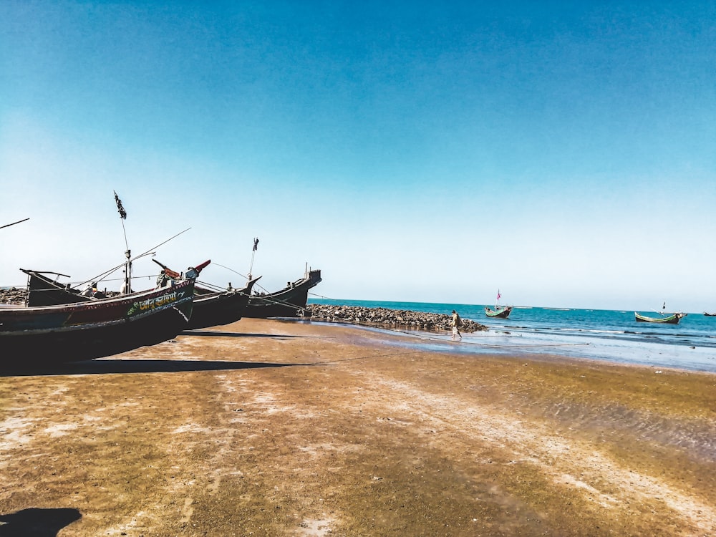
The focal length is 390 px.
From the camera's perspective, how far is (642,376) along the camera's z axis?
54.2 ft

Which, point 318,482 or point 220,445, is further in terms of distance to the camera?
point 220,445

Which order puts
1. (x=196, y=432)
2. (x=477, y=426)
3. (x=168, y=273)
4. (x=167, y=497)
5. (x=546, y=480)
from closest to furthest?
(x=167, y=497) < (x=546, y=480) < (x=196, y=432) < (x=477, y=426) < (x=168, y=273)

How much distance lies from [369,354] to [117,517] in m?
15.4

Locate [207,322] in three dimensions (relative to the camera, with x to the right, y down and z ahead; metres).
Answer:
(-8.77, 3.16, 22.97)

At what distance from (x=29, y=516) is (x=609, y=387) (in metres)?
15.8

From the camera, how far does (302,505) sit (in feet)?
16.5

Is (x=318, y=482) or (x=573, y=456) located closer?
(x=318, y=482)

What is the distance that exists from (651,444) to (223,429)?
8806 mm

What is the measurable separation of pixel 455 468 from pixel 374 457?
1.35 m

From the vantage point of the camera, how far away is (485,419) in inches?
368

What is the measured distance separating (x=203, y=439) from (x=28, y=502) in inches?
102

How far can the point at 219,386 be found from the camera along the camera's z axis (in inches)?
437

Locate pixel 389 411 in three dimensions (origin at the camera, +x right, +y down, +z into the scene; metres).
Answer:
(0.77, 3.47, 9.54)

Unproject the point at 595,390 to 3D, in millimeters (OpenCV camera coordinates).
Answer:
(8072, 4152, 13359)

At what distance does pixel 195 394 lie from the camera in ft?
33.1

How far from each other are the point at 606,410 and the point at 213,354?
14543 mm

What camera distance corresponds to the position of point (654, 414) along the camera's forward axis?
35.2 feet

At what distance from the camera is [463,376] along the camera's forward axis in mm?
14633

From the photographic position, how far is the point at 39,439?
6520 millimetres

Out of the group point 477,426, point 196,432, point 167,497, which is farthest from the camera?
point 477,426

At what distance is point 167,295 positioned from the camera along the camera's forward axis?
14.1 m

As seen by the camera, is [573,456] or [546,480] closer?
[546,480]
